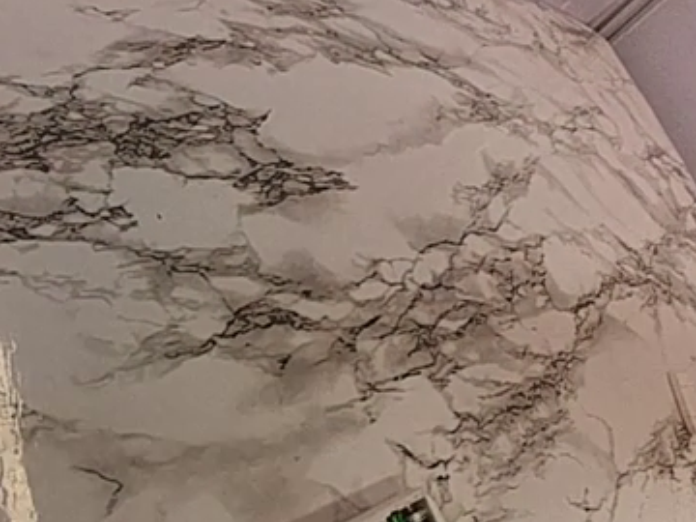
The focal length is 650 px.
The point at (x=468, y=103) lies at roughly 45.5cm from the camera.
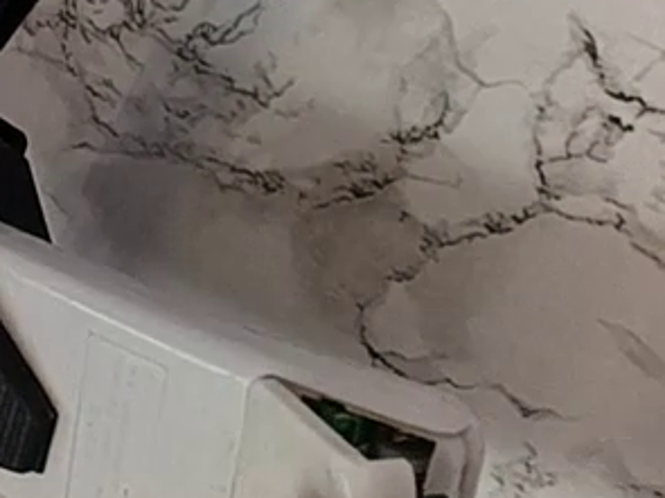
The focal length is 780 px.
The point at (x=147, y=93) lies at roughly 26.1cm from the camera.
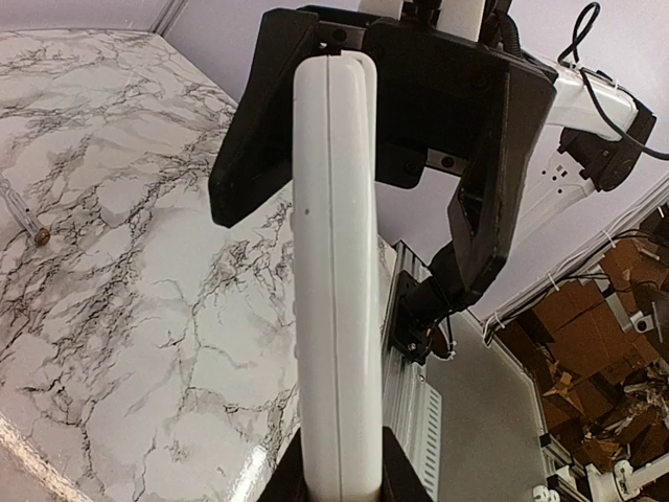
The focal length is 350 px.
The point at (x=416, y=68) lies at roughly 11.4cm from the camera.
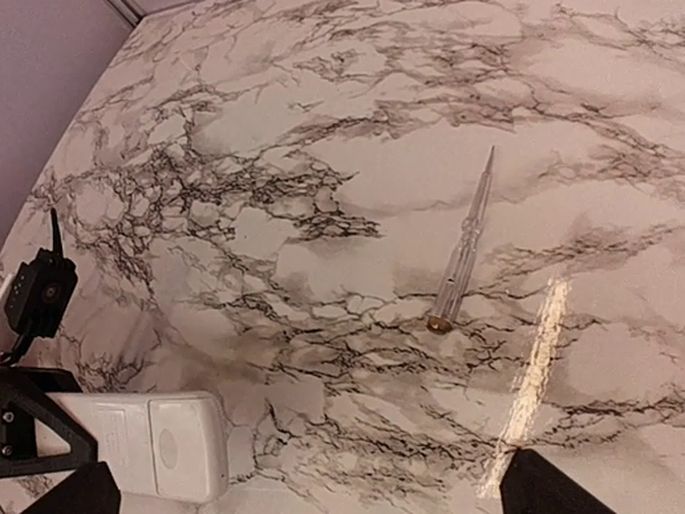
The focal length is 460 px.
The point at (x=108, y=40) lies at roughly 68.1cm from the camera.
